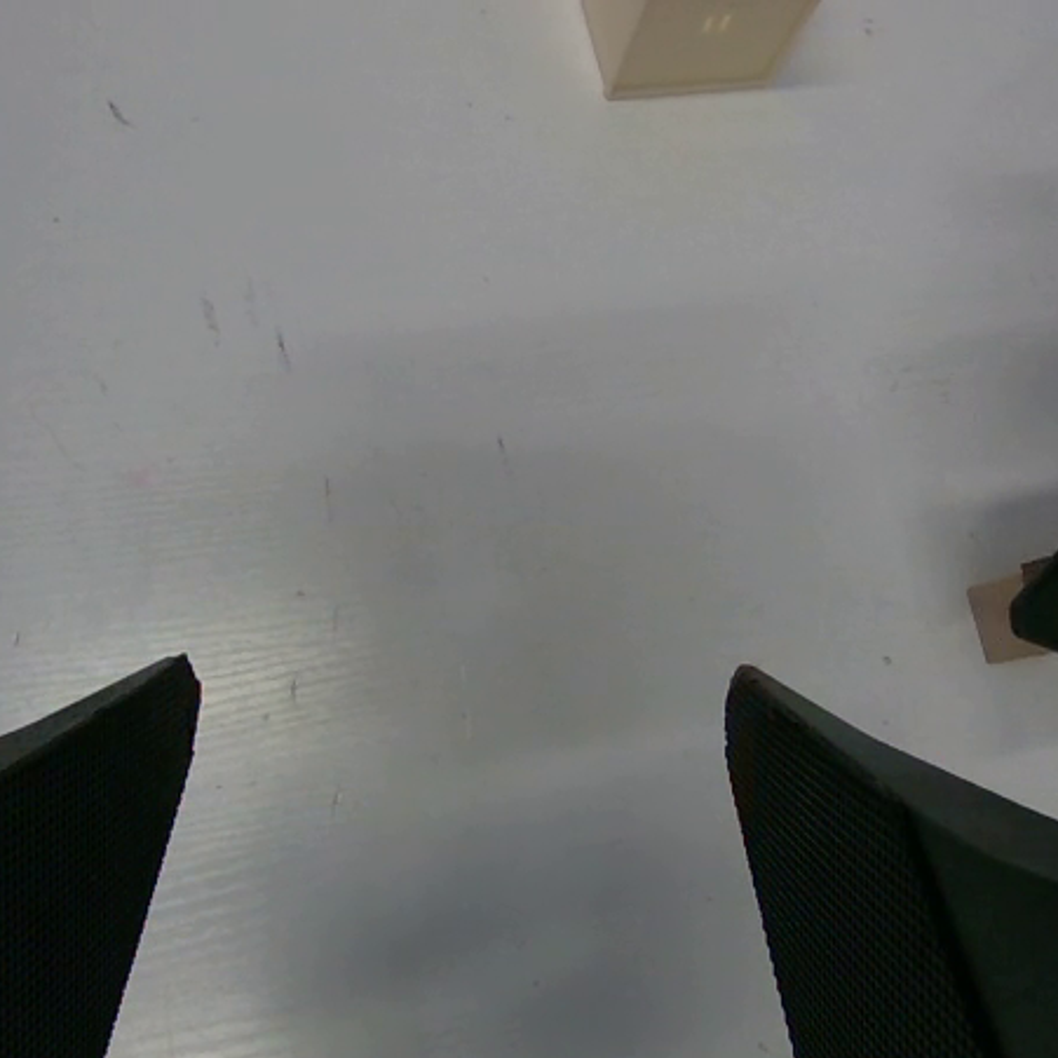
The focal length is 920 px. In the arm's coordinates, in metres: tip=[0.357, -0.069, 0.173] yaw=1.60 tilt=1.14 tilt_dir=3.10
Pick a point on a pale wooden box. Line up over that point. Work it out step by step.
Pale wooden box: at (695, 36)
Spot straight below the gripper: (403, 743)
Gap right in the image ≈ 0.100 m
Gap up in the image ≈ 0.265 m
Image right, in the arm's axes = (cos(yaw), sin(yaw)) = (cos(1.60), sin(1.60)) = (-0.029, 1.000)
Image up, in the arm's axes = (-sin(yaw), cos(yaw)) = (-1.000, -0.029)
Move = gap right × image right + gap up × image up = 0.100 × (-0.029, 1.000) + 0.265 × (-1.000, -0.029) = (-0.268, 0.092) m
New position = tip + move = (0.357, -0.069) + (-0.268, 0.092) = (0.089, 0.023) m
Length of the move = √((-0.268)² + 0.092²) = 0.283 m
Lined up already (within 0.02 m)? 0.283 ≥ 0.02, so no
